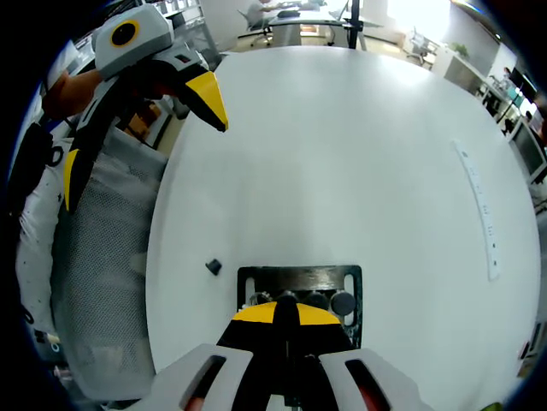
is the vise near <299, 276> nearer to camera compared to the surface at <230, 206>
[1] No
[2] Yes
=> 2
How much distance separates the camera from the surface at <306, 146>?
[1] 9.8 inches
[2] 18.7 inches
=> 1
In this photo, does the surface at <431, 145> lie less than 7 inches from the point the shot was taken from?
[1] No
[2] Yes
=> 1
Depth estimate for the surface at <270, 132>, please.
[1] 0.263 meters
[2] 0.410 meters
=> 1
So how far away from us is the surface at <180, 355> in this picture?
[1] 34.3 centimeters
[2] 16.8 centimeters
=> 2
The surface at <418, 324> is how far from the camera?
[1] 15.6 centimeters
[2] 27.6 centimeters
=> 1
